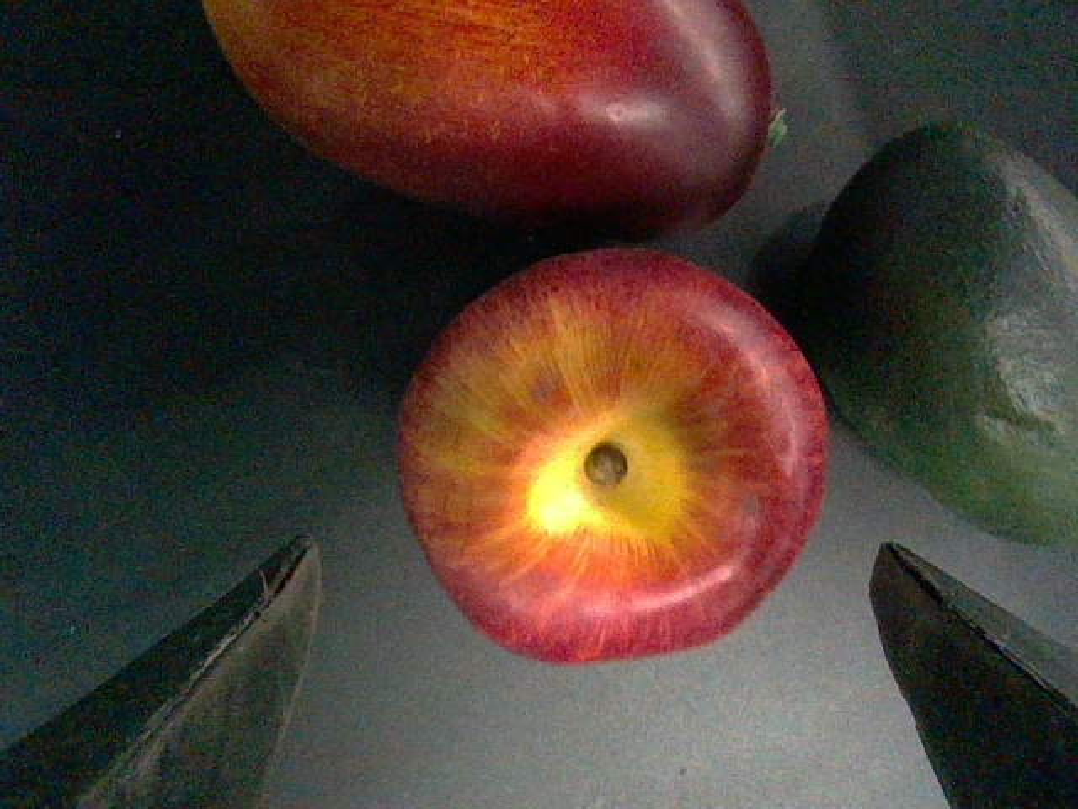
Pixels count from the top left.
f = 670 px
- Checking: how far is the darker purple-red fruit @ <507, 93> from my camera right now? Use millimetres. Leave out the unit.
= 100
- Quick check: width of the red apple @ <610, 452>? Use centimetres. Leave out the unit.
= 6.5
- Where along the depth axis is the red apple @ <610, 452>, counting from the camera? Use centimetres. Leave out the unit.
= 10.0
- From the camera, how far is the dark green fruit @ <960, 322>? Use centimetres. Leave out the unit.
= 11.7
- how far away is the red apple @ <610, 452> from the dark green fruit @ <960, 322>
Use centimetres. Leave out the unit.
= 7.0
